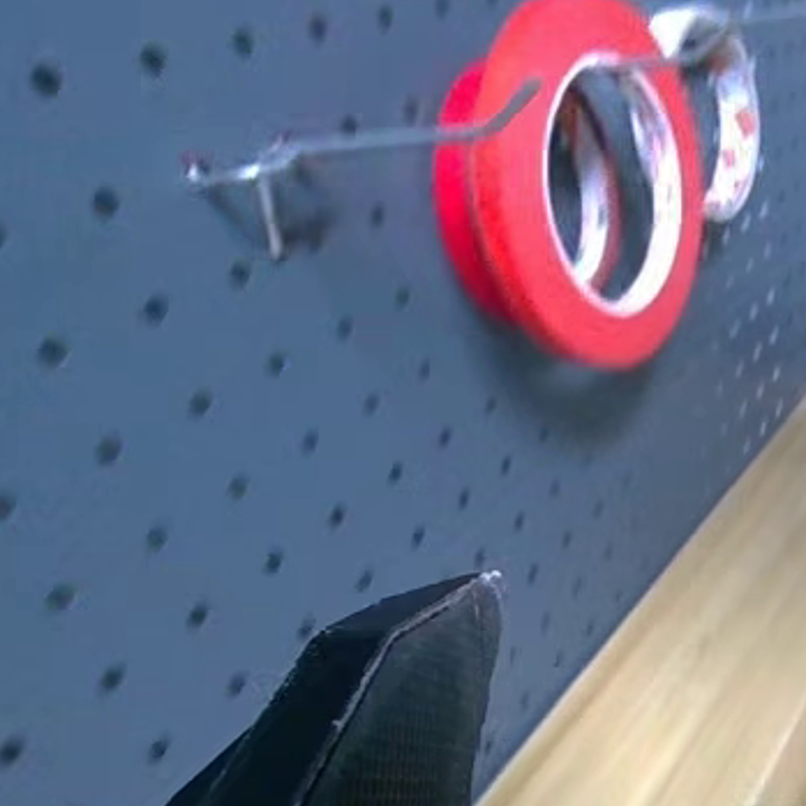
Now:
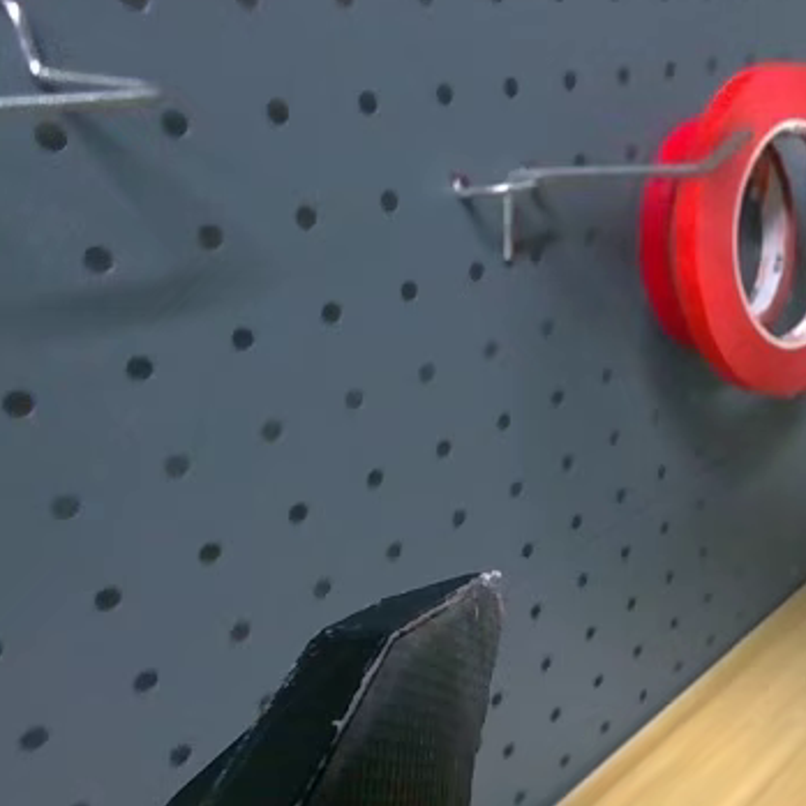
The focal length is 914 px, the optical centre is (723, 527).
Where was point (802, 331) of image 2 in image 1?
[640, 289]
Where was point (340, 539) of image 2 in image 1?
[127, 612]
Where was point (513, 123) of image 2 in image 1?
[255, 90]
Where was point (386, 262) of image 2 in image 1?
[119, 278]
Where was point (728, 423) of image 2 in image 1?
[573, 396]
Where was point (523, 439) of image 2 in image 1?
[336, 457]
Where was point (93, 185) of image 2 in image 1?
out of view
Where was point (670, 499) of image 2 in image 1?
[522, 489]
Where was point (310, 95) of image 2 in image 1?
out of view
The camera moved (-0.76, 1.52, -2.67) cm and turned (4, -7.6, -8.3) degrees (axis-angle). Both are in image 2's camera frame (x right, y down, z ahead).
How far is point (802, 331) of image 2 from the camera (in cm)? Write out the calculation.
Match in image 1: (640, 289)
Lens distortion: small
With the camera's turn undone = (640, 289) rotated by (-4, 7.6, 8.3) degrees = (792, 355)
Shift in y = 355 - 331 = 24 px
Pixels from centre = 355 - 527 = -172 px
Depth = (focal length * move down - pixels from centre * move ahead) / shift = (914 * 1.52 - (-172) * (-2.67)) / 24 = (1389.28 - 459.24) / 24 = 930.04 / 24 = 38.8 cm
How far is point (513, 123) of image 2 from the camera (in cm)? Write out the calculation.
Match in image 1: (255, 90)
Lens distortion: too large to triangulate
Estimated depth ~ 28.9 cm
